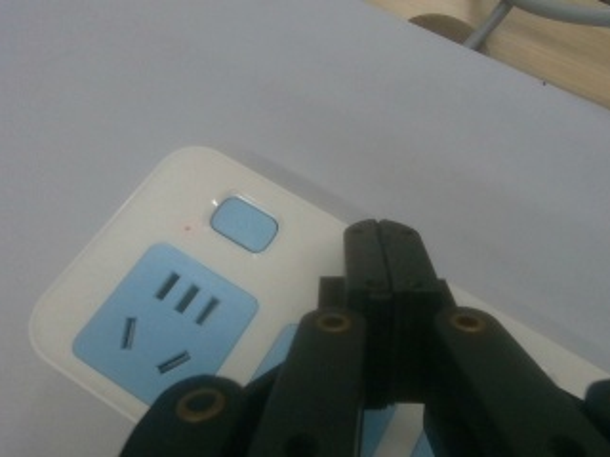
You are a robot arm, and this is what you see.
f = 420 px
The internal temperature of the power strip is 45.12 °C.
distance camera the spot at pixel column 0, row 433 0.126 metres.
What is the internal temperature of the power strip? 45.12 °C
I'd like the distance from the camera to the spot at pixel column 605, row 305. 0.141 metres.
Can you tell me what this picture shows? A dark robotic gripper is positioned over a white power strip with light blue outlets and a blue button, on a pale surface.
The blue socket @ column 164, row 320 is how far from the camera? 0.108 metres.
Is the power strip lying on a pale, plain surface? Yes, it is lying on a pale, plain surface.
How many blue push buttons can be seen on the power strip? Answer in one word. One
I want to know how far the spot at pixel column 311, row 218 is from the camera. 0.119 metres.
